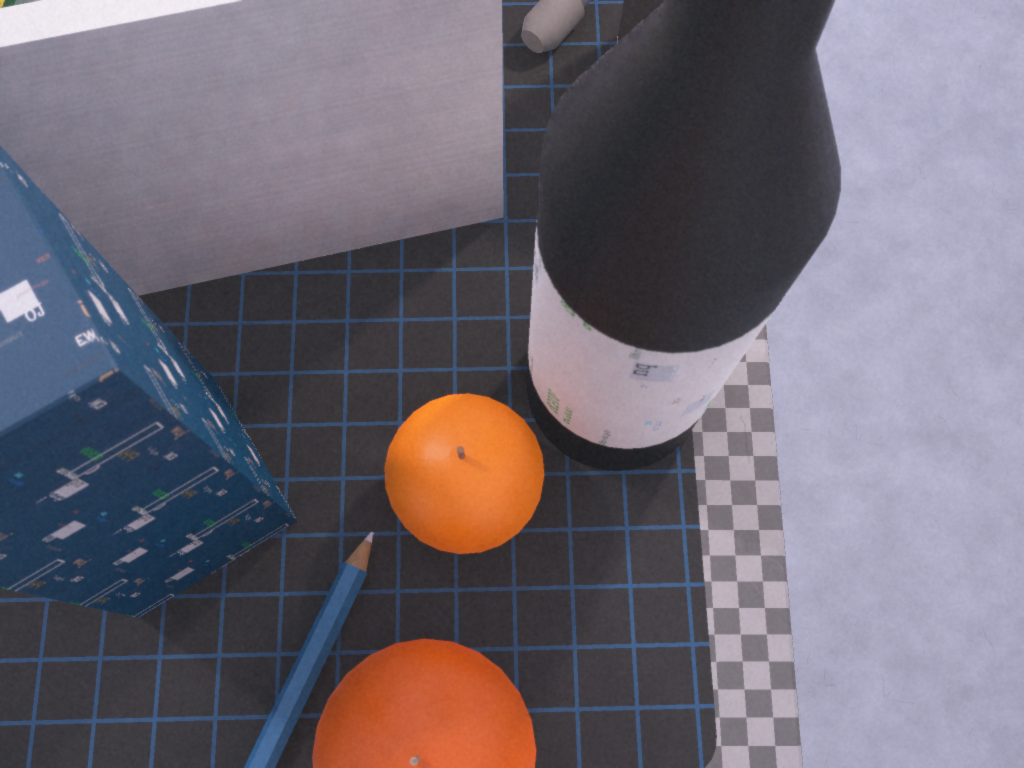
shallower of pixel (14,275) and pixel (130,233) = Pixel (14,275)
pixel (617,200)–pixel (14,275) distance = 0.138 m
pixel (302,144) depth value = 0.360 m
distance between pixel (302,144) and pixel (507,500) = 0.149 m
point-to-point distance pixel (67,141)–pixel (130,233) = 0.067 m
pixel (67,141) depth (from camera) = 0.327 m
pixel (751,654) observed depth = 0.396 m
